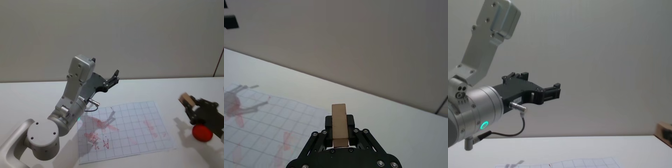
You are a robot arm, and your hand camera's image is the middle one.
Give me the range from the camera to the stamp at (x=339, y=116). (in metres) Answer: 0.162
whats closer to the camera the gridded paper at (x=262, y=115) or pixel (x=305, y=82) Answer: gridded paper at (x=262, y=115)
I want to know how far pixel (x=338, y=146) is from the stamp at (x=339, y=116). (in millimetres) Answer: 31
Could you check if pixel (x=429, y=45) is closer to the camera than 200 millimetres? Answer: Nope
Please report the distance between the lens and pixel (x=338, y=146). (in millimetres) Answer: 149
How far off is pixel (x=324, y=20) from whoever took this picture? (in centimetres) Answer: 37.2
